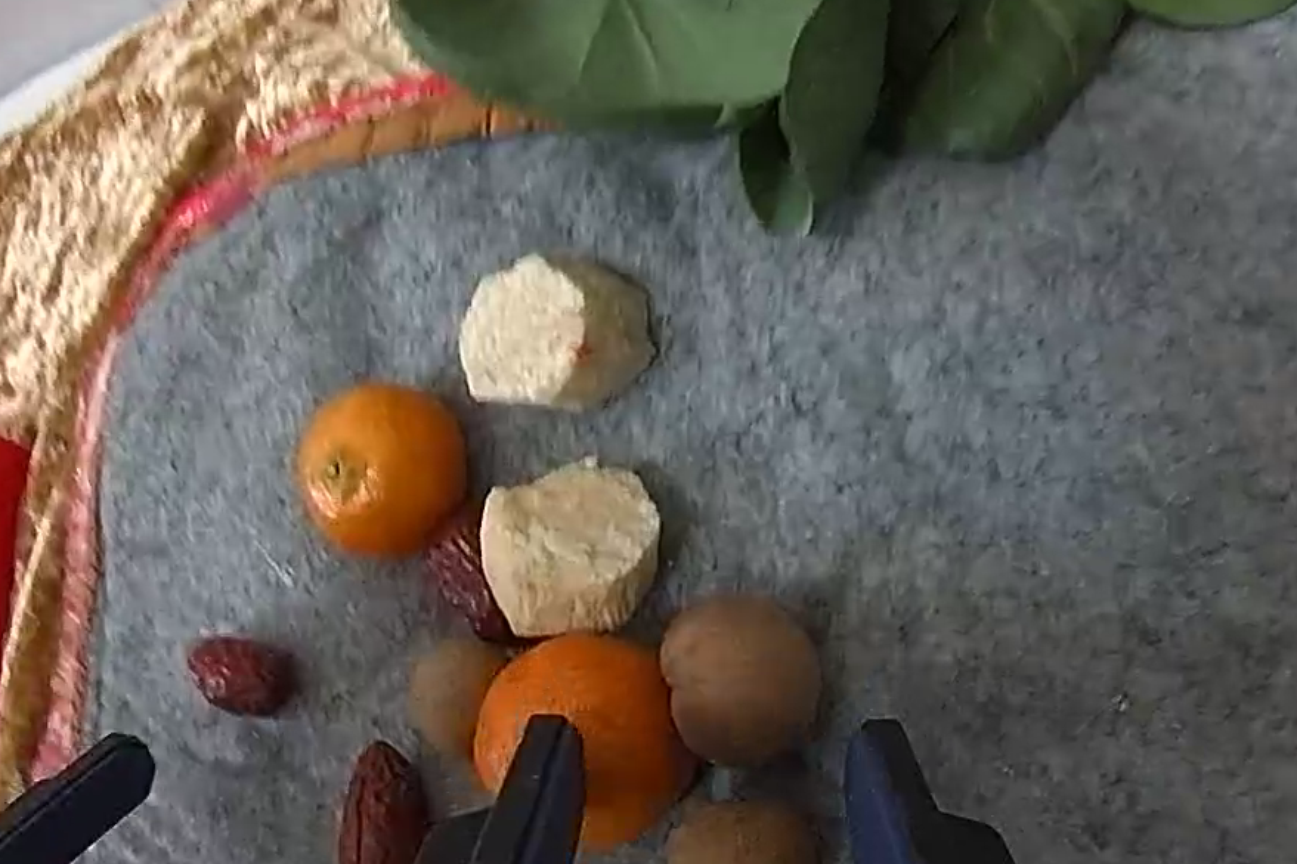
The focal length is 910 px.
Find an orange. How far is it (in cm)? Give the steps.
Location: (606, 683)
Opposite edges: (498, 676), (683, 790)
Apparent size = √((683 - 498)² + (790 - 676)²) = 217 px
Real size ≈ 3.4 cm
Depth = focal length × real size / apparent size = 910 × 3.4 / 217 = 14.3 cm
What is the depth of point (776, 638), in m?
0.131
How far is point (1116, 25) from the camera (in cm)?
13.2
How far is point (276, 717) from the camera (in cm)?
18.7
